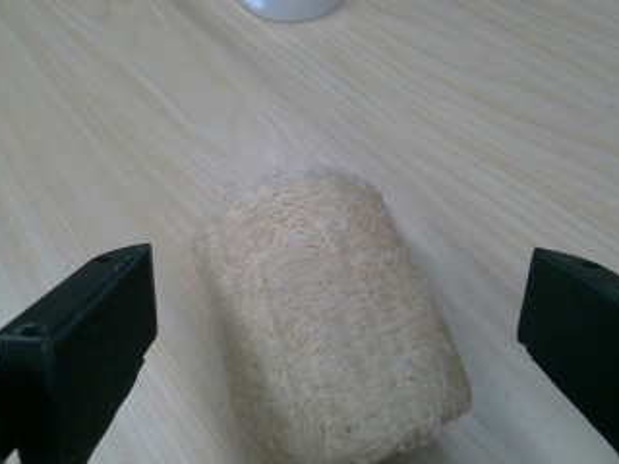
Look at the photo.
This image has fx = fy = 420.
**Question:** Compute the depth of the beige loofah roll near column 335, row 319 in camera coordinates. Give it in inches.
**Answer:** 3.8in

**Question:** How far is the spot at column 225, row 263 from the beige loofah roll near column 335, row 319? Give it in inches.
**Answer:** 1.3in

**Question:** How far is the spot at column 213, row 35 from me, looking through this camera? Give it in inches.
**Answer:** 9.6in

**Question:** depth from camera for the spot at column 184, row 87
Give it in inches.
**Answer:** 8.8in

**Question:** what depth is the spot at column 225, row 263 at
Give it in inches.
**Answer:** 4.3in

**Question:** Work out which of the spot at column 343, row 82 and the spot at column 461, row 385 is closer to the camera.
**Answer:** the spot at column 461, row 385

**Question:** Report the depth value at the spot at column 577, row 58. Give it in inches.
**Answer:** 9.0in

